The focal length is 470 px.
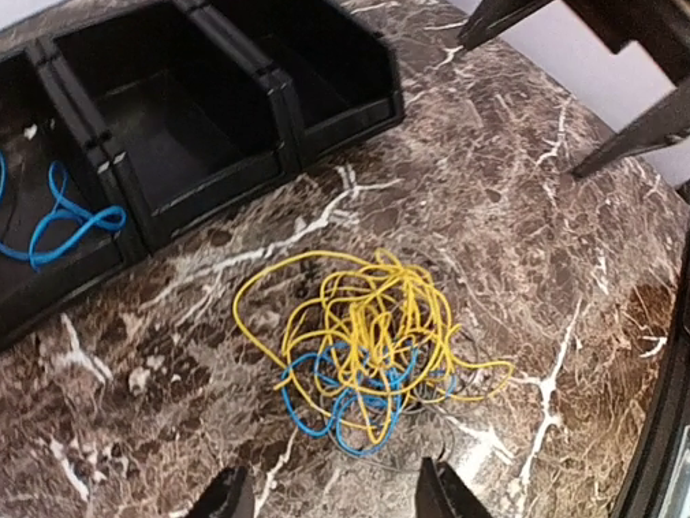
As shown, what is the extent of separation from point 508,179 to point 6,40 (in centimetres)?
51.9

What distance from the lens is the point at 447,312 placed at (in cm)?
33.5

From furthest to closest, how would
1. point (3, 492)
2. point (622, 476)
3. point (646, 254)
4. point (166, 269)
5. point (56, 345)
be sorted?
point (646, 254) > point (622, 476) > point (166, 269) > point (56, 345) > point (3, 492)

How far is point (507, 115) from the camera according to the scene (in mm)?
488

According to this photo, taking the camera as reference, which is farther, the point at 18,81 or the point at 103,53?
the point at 103,53

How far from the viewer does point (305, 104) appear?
399mm

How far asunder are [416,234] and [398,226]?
0.015 meters

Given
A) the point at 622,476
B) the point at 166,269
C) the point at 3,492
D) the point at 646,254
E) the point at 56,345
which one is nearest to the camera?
the point at 3,492

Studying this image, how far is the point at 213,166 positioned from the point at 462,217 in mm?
208

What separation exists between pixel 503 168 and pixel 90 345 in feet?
1.271

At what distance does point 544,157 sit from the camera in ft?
1.544

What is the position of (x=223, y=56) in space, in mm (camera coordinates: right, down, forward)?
(-84, -140, 298)

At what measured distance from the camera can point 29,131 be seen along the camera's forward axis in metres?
0.297

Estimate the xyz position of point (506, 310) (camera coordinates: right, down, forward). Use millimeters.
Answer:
(128, 42, 357)

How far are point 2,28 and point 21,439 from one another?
1.403 feet

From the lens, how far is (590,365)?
1.171 ft

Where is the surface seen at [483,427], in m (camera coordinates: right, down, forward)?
(0.096, 0.117, 0.304)

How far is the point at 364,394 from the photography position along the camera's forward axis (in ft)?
0.954

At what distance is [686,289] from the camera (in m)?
0.440

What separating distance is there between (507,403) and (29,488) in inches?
12.52

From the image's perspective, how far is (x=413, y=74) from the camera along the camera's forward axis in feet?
1.546

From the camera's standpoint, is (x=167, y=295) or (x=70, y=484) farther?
(x=167, y=295)

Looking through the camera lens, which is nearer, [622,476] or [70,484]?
[70,484]
